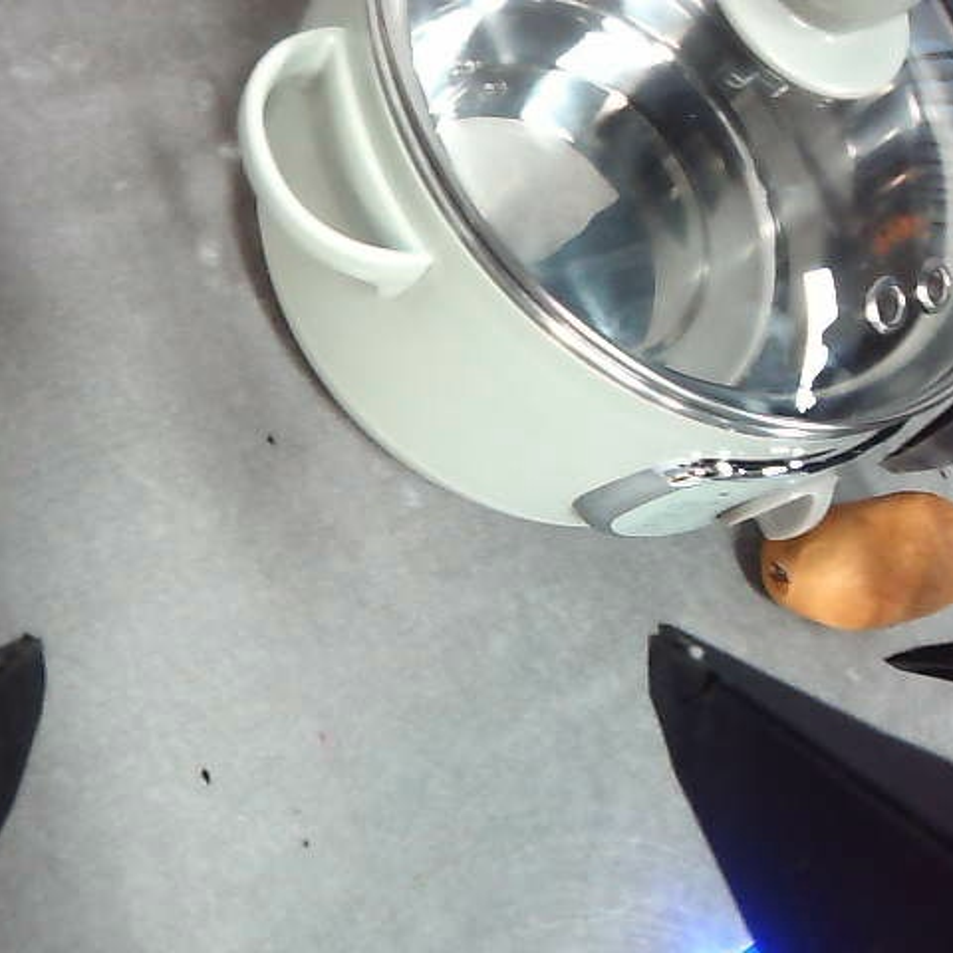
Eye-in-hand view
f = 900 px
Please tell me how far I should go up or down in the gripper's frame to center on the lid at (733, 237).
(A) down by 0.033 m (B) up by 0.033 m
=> B
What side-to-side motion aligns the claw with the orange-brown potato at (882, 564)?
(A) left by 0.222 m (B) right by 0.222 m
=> B
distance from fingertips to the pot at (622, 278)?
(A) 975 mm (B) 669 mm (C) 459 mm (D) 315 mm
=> D
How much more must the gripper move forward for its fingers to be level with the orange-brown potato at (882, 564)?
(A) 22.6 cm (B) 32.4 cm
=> A
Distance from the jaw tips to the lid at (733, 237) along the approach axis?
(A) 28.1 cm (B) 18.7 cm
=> A
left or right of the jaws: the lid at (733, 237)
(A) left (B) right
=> B
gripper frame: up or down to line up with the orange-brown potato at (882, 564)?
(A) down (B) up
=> A
